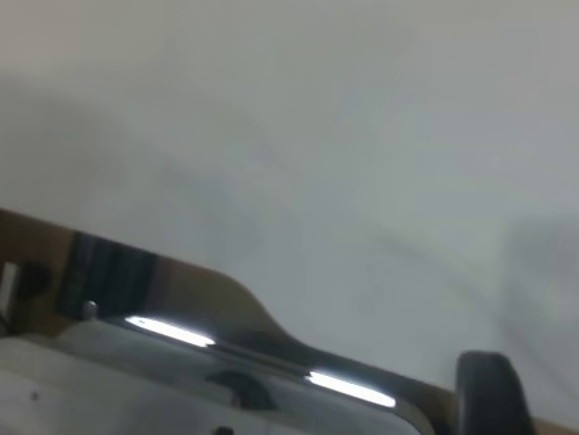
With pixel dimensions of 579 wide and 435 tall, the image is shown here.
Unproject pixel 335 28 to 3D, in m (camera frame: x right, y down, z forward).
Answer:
(0.026, -0.105, 0.443)

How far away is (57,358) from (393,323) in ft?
0.93

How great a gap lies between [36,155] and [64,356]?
18.1 centimetres

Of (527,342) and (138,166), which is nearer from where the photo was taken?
(527,342)

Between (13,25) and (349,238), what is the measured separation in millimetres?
237

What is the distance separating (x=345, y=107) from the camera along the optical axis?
0.44 m

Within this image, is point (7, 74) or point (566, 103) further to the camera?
point (7, 74)

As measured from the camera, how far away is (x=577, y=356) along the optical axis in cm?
41.3

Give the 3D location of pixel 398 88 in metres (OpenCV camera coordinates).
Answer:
(0.060, -0.071, 0.435)

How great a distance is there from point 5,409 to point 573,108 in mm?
446

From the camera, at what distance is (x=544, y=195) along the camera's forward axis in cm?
41.8

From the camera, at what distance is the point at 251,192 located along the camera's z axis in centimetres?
45.3

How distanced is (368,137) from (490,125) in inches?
2.60

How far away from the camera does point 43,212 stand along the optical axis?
48.0cm

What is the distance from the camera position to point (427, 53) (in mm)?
431

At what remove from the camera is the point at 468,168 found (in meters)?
0.43

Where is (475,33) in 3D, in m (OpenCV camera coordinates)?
(0.100, -0.099, 0.426)

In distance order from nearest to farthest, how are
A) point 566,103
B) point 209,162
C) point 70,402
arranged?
point 566,103
point 209,162
point 70,402

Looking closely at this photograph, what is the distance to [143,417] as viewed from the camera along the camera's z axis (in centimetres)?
57.5

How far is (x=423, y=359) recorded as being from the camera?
43.1 centimetres

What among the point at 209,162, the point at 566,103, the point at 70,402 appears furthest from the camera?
the point at 70,402

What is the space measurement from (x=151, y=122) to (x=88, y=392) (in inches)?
8.88

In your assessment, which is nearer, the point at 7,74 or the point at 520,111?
the point at 520,111
